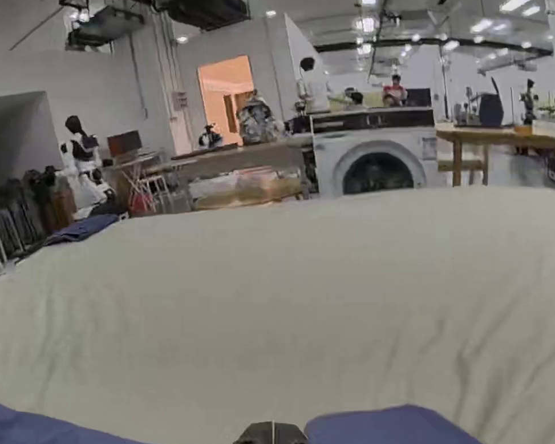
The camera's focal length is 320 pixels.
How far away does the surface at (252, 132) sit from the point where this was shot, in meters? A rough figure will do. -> 1.83
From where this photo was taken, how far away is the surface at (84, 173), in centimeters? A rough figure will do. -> 364
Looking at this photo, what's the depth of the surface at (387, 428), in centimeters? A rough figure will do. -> 25
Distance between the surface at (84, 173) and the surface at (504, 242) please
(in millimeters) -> 4266
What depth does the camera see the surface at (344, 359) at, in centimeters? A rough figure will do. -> 36
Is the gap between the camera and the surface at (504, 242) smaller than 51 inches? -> Yes.
